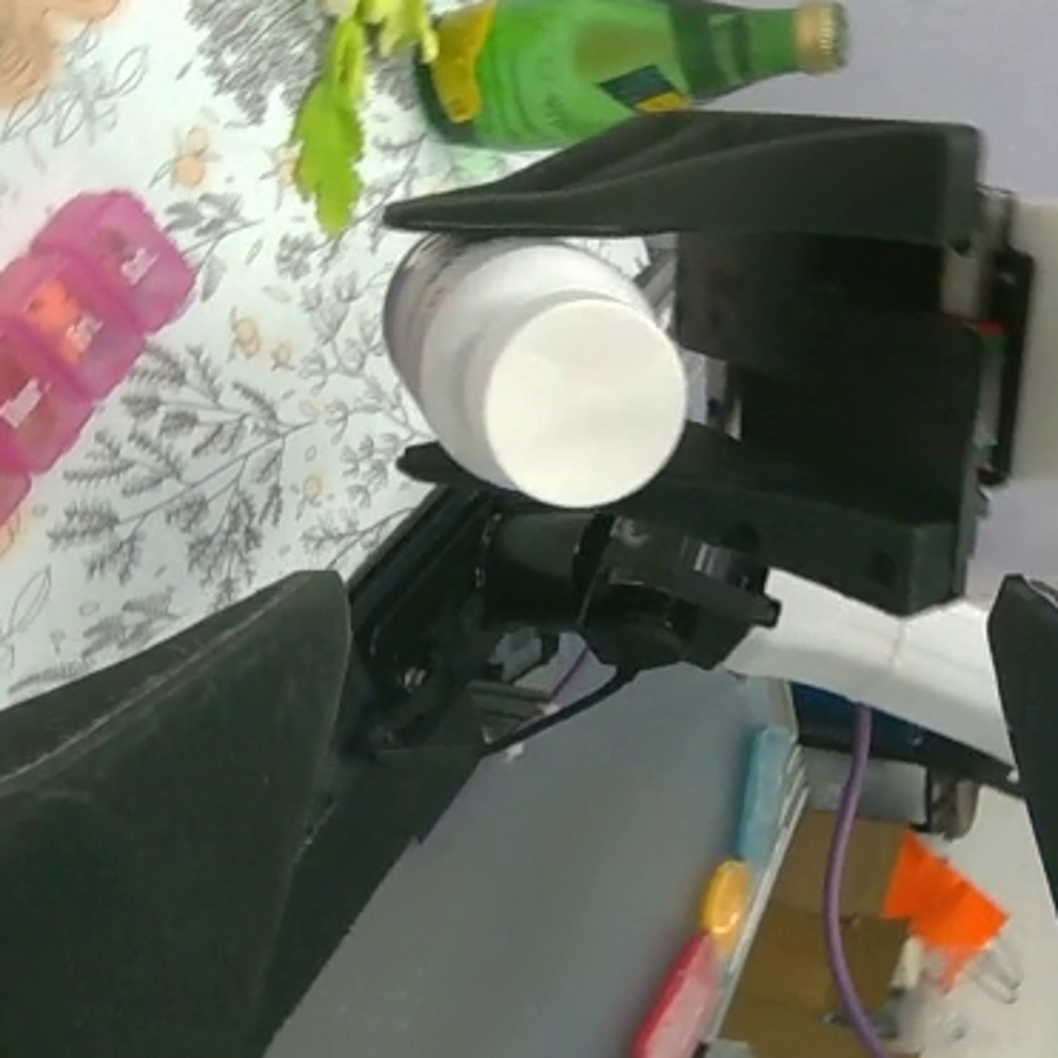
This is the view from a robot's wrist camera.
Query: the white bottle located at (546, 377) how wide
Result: The white bottle located at (546, 377): about 2.0in.
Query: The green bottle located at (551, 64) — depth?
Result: The camera is 18.2in from the green bottle located at (551, 64).
